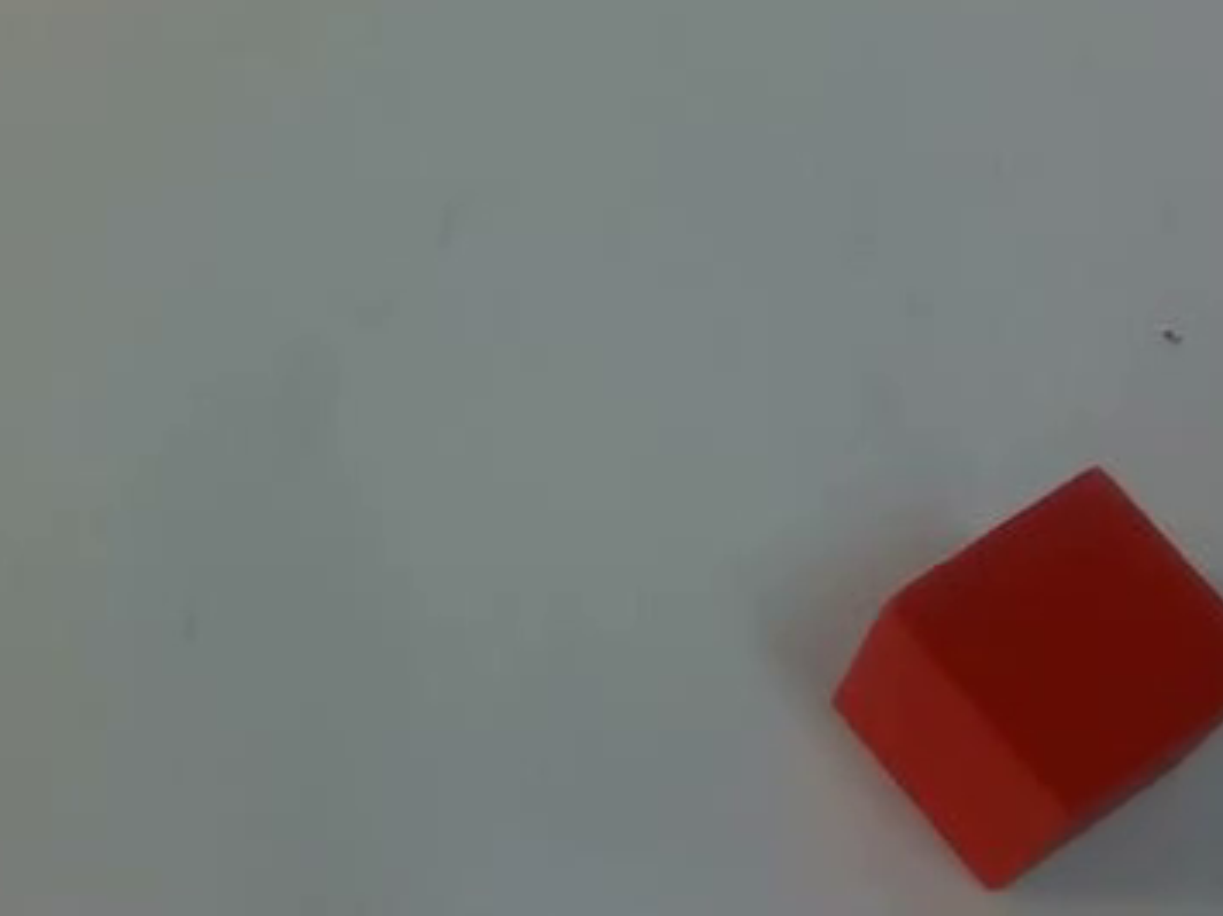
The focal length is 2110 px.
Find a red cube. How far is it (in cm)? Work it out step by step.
Pixel: (1062, 659)
Edge pixels: (906, 787), (1180, 556)
Size in the image = sqrt((1180 - 906)^2 + (787 - 556)^2) = 358 px
Real size ≈ 6.4 cm
Depth = focal length * real size / size in the image = 2110 * 6.4 / 358 = 37.7 cm
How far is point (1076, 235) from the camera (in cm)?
46.2
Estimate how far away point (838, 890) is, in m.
0.395
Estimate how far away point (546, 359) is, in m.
0.444
